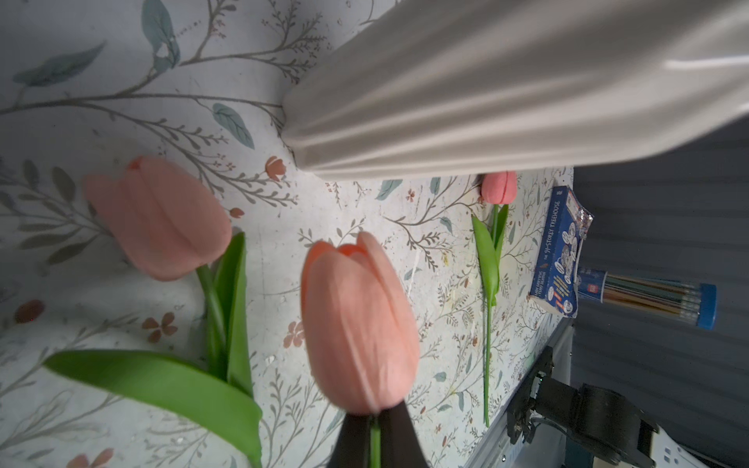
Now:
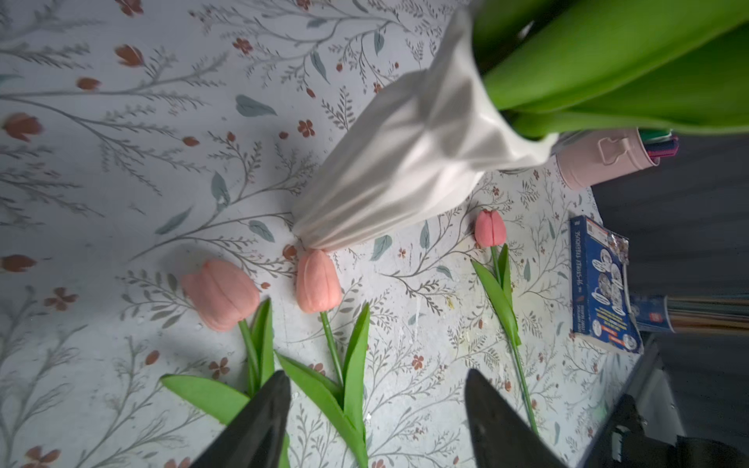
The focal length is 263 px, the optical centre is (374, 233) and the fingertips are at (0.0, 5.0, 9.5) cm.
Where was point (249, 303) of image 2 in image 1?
[214, 241]
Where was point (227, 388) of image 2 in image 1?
[175, 364]
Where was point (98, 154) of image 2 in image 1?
out of view
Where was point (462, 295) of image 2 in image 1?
[457, 252]
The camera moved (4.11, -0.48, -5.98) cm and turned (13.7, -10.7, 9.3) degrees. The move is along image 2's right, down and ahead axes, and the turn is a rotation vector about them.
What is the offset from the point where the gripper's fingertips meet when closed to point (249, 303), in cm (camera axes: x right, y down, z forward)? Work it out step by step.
Same point in image 1: (214, 241)
Lens distortion: small
Without the rotation = (214, 241) rotated by (-13.7, 10.7, -9.3) degrees = (278, 323)
Shift in x = 278 - 249 = 29 px
Pixels from centre = 278 - 374 = -96 px
Depth = (focal length * move right - pixels from centre * move ahead) / shift = (263 * 4.11 - (-96) * (-5.98)) / 29 = (1080.93 - 574.08) / 29 = 506.85 / 29 = 17.5 cm
Right of the camera ≈ -8.3 cm
Down from the camera ≈ 4.4 cm
Offset = (right, down, depth) - fingertips = (-8.3, 4.4, 17.5) - (0.0, 5.0, 9.5) = (-8.3, -0.6, 8.0) cm
Would closing now pinch that exact spot? no
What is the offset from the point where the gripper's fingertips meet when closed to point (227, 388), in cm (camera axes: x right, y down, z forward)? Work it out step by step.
Same point in image 1: (175, 364)
Lens distortion: small
Without the rotation = (175, 364) rotated by (-13.7, 10.7, -9.3) degrees = (246, 463)
Shift in y = 463 - 388 = 75 px
Pixels from centre = 463 - 233 = 230 px
Depth = (focal length * move down - pixels from centre * move ahead) / shift = (263 * (-0.48) - 230 * (-5.98)) / 75 = (-126.24 - (-1375.4)) / 75 = 1249.16 / 75 = 16.7 cm
Right of the camera ≈ -9.4 cm
Down from the camera ≈ 9.2 cm
Offset = (right, down, depth) - fingertips = (-9.4, 9.2, 16.7) - (0.0, 5.0, 9.5) = (-9.4, 4.2, 7.2) cm
Would closing now pinch that exact spot? no
